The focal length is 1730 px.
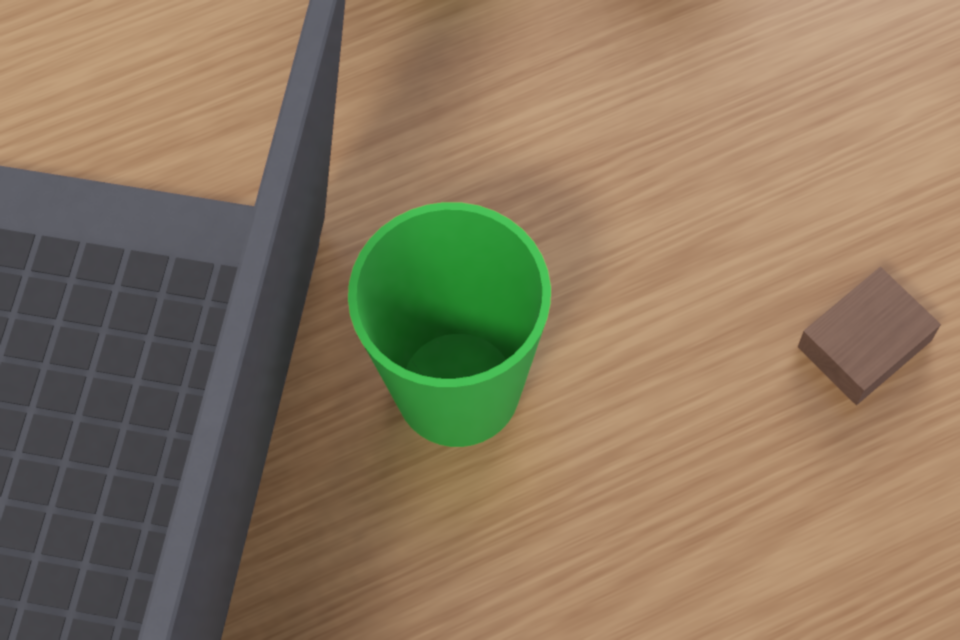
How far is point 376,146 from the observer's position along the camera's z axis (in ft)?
2.43

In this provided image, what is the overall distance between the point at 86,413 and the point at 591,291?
0.21 m

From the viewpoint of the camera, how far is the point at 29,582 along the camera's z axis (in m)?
0.66

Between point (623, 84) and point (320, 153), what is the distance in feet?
0.63

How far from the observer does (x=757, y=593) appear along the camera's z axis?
25.98 inches

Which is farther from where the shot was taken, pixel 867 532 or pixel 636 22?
pixel 636 22

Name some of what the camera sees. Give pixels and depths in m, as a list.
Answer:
- cup (451, 317): 0.690 m

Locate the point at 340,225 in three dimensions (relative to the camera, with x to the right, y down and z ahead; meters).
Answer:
(-0.058, -0.040, 0.726)

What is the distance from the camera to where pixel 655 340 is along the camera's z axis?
0.70 metres

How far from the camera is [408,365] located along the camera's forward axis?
69.6cm

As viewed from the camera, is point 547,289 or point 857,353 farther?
point 857,353

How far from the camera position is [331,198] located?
28.80 inches

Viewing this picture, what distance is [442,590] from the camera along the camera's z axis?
26.10 inches

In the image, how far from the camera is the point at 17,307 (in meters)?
0.70

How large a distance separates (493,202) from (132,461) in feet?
0.60

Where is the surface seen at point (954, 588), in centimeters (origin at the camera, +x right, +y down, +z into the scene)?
(18.0, 10.2, 65.9)

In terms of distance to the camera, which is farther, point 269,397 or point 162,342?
point 162,342

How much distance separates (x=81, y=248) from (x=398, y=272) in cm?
14.9
